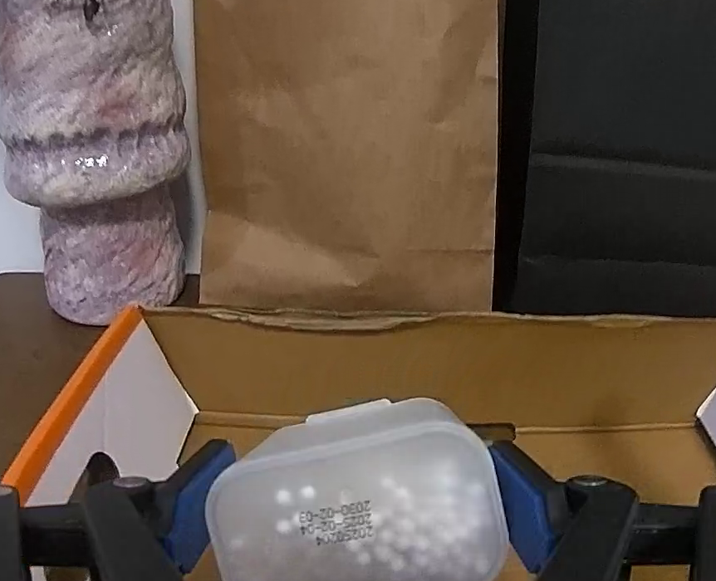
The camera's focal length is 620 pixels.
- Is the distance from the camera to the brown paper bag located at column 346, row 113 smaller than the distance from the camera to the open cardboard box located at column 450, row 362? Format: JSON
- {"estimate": false}
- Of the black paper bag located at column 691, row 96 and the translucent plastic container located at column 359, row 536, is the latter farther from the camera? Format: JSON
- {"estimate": false}
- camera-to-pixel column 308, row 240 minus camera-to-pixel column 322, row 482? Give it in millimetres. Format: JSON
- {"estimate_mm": 306}
